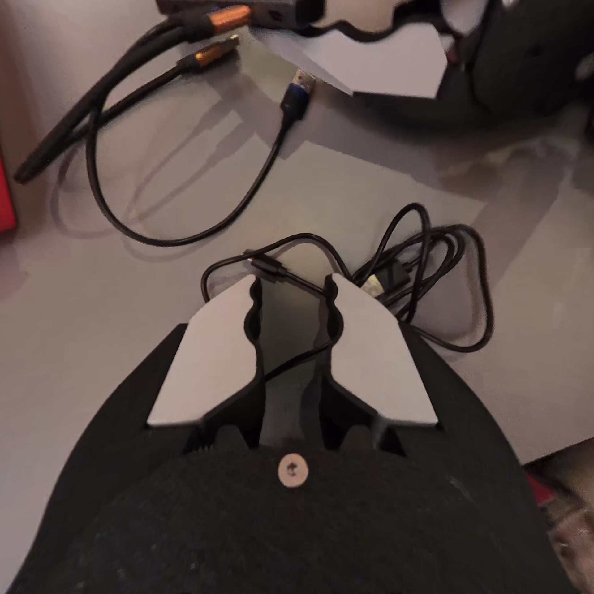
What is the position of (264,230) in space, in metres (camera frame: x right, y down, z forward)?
(-0.019, -0.040, 0.150)

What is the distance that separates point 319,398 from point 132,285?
12.6 centimetres

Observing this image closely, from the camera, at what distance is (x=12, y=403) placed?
0.14m

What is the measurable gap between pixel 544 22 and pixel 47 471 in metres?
0.30

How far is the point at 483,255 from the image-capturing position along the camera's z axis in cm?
14.3

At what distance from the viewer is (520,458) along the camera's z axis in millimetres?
131

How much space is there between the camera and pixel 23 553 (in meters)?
0.13

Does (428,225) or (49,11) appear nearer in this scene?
(428,225)

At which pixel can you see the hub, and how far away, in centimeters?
(273,14), 10.8 centimeters

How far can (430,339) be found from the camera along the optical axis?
0.449 feet

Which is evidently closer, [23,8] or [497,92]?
[497,92]

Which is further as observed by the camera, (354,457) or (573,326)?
(573,326)

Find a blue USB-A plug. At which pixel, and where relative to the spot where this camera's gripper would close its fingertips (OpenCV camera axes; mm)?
(297, 90), offset (2, -115, 7)

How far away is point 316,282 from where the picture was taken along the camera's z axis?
146mm

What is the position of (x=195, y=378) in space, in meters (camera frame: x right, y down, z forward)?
(-0.029, 0.024, 0.072)

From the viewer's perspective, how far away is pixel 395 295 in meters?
0.14

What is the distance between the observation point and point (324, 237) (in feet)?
0.49

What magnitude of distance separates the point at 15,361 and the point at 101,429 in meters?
0.14

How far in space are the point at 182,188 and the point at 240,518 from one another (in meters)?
0.16
